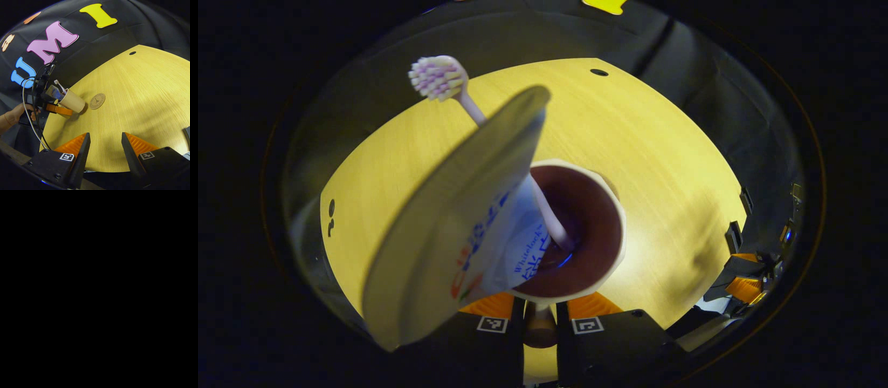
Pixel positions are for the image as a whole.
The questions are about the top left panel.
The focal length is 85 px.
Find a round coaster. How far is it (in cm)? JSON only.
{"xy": [97, 101], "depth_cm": 36.7}
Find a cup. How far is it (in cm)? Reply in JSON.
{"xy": [73, 102], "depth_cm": 30.6}
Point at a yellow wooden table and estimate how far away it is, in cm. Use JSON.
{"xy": [156, 92], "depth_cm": 20.7}
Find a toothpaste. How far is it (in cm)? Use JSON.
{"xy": [54, 92], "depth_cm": 27.6}
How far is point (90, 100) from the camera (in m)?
0.405
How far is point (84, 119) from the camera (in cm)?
34.6
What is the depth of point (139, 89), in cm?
26.0
